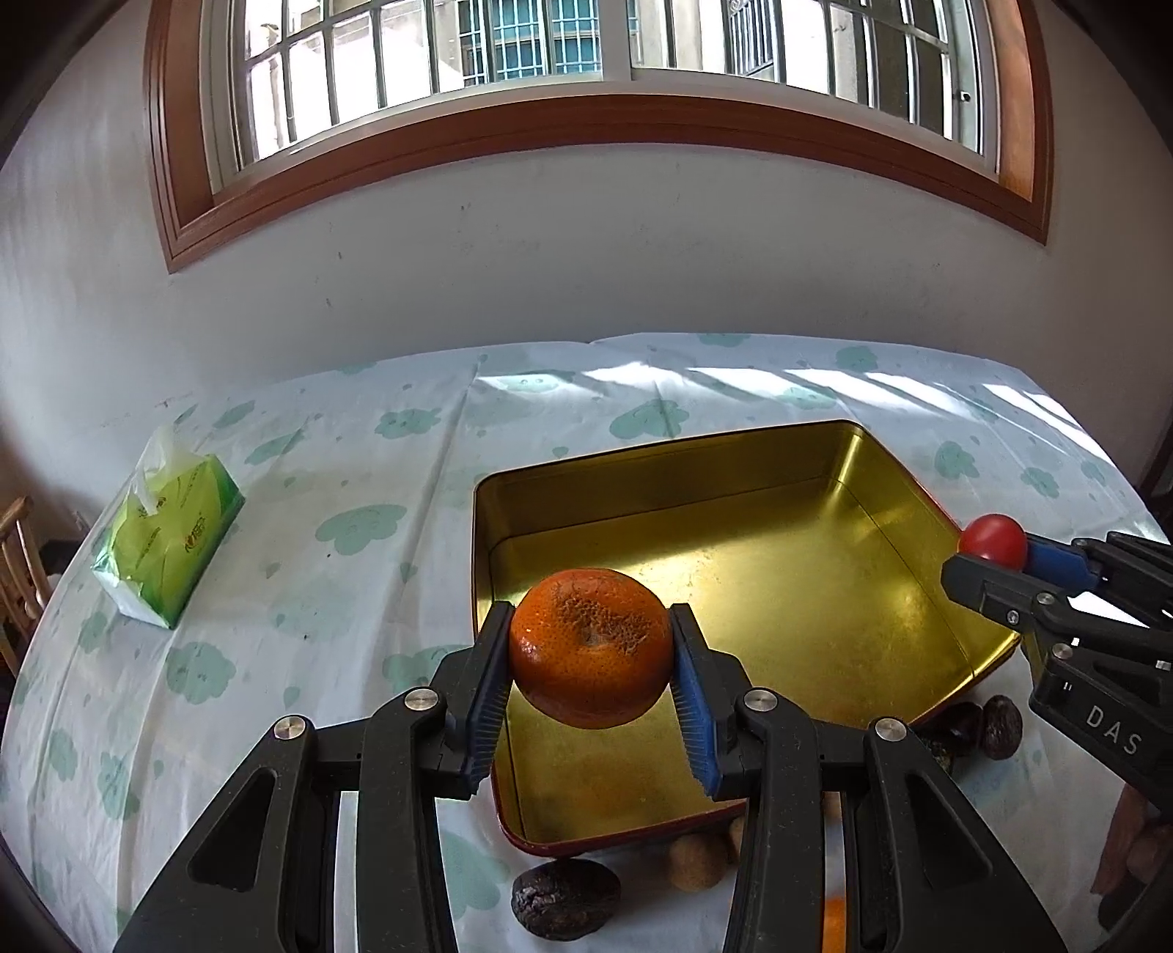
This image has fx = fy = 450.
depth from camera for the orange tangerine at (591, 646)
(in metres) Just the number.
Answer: 0.095
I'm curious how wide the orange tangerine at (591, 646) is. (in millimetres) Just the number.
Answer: 37
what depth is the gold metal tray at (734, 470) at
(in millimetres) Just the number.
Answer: 260
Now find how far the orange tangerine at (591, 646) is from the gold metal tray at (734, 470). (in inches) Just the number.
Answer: 7.6
